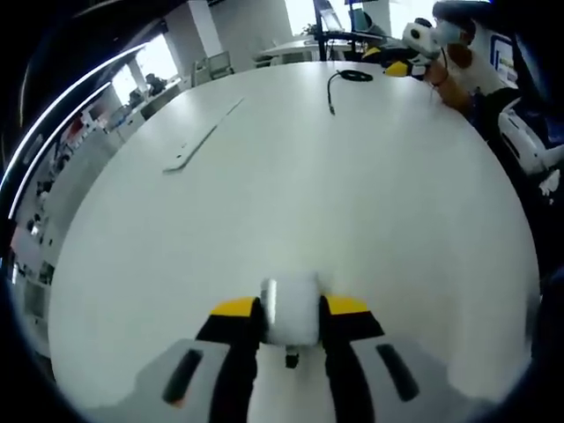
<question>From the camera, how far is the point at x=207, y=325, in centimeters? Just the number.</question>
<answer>6.8</answer>
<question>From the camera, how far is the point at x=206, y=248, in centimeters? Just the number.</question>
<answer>17.1</answer>
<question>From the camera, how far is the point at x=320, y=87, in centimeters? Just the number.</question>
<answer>38.2</answer>
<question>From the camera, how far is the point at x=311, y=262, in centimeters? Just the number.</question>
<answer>14.6</answer>
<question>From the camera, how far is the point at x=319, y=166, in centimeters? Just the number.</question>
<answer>21.0</answer>
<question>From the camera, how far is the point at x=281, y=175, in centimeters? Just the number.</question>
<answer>21.0</answer>
